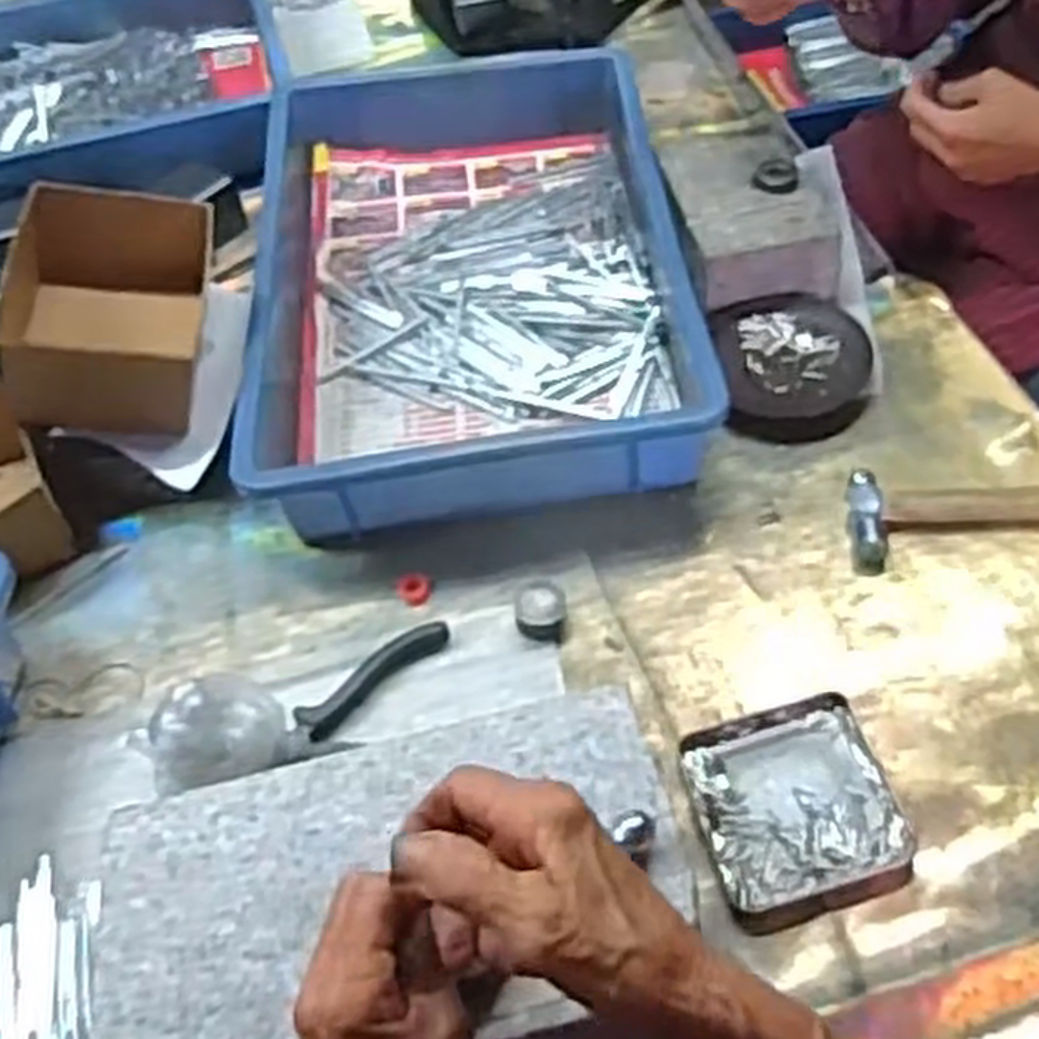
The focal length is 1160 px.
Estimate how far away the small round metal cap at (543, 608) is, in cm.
66.1
